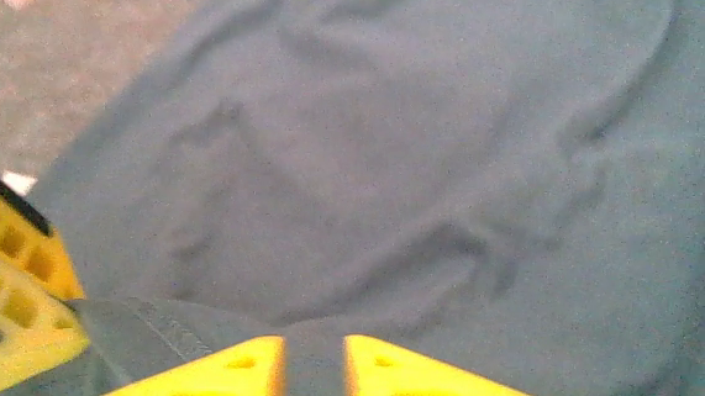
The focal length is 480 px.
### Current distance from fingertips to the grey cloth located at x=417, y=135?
18.3 centimetres

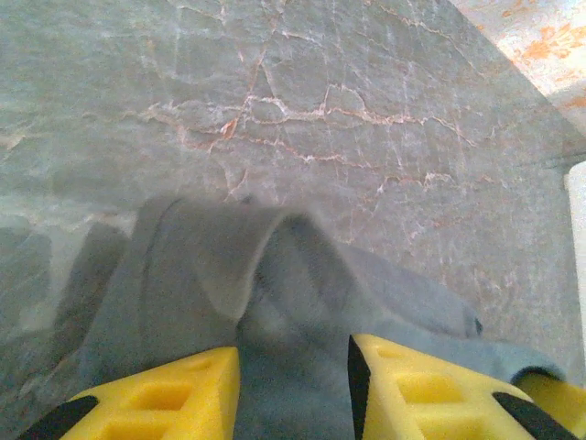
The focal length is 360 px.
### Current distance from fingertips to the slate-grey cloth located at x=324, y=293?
6.2 centimetres

